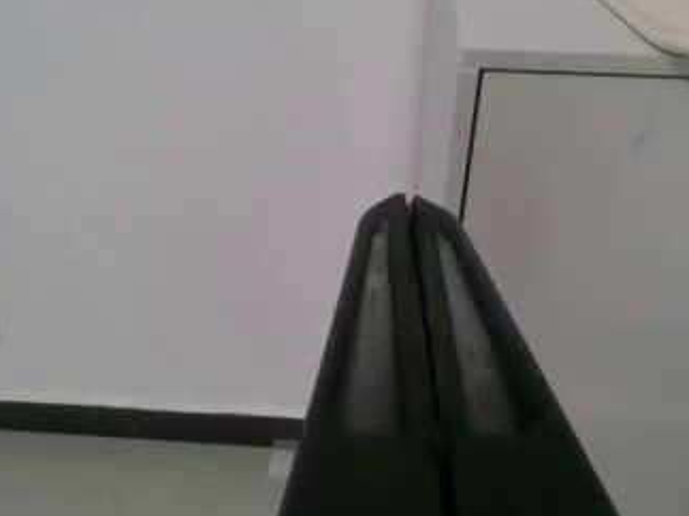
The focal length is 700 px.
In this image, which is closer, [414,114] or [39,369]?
[414,114]

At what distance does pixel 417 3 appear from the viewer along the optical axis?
536 mm

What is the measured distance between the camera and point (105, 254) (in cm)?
71.9

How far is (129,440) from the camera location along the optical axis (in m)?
0.91

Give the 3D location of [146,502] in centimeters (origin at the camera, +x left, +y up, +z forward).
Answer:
(24.2, -29.7, 85.2)

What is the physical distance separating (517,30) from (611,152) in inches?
2.92

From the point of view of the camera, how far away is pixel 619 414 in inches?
18.08

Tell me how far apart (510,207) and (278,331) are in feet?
1.54

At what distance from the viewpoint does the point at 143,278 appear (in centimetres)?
73.8

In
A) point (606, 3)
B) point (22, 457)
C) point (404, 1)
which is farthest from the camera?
point (22, 457)

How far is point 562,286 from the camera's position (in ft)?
1.26

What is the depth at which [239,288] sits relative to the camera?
29.09 inches

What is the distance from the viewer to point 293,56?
0.57 metres

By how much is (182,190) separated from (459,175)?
39.4 cm

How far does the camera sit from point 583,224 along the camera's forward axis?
355 millimetres

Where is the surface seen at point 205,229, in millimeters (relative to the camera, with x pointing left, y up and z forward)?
(137, 29, 691)

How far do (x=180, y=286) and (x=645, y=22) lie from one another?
0.56 metres

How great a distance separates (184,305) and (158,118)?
0.23m

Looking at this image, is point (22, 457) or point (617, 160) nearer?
point (617, 160)

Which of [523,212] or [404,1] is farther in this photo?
[404,1]

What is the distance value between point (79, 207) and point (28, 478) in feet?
1.30

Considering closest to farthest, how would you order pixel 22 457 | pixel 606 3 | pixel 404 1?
pixel 606 3
pixel 404 1
pixel 22 457

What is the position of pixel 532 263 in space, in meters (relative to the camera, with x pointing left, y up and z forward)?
(-0.100, -0.003, 0.372)
